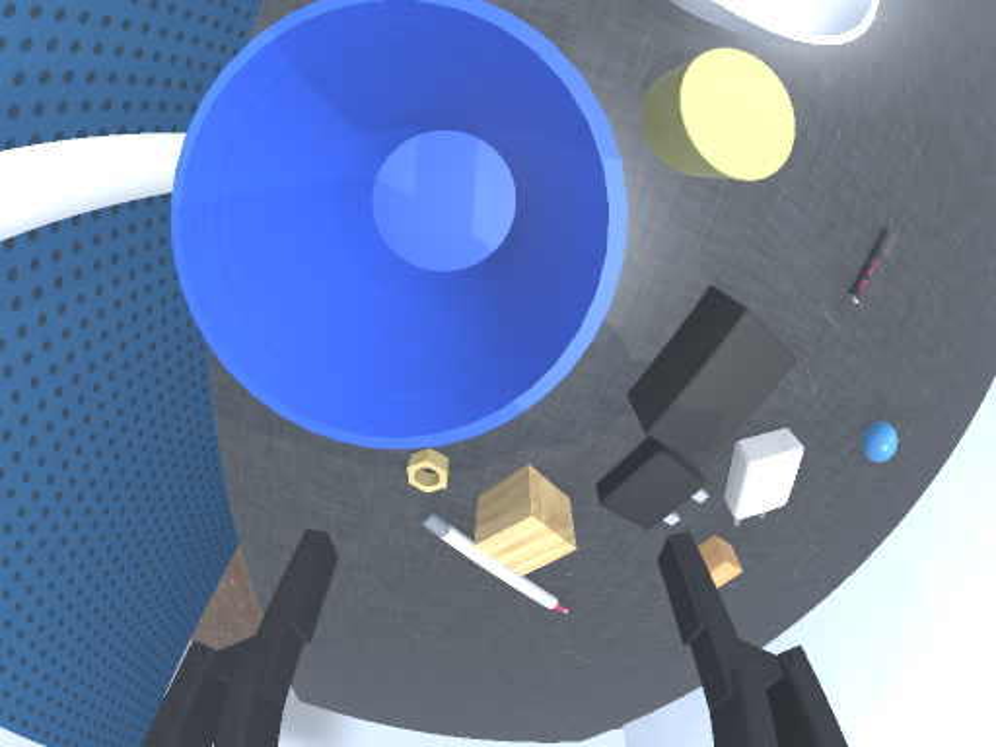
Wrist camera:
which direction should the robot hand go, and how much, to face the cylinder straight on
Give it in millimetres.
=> right by 67 millimetres / up by 121 millimetres
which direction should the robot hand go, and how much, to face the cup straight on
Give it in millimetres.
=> left by 38 millimetres / up by 81 millimetres
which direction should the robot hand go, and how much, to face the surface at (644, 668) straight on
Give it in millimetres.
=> right by 170 millimetres / down by 371 millimetres
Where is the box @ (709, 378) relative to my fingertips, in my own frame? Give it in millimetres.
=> right by 80 millimetres / up by 29 millimetres / forward by 52 millimetres
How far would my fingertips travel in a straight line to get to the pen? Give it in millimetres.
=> approx. 126 millimetres
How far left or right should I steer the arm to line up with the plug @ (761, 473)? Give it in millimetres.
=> right by 139 millimetres
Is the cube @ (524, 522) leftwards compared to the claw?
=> nope
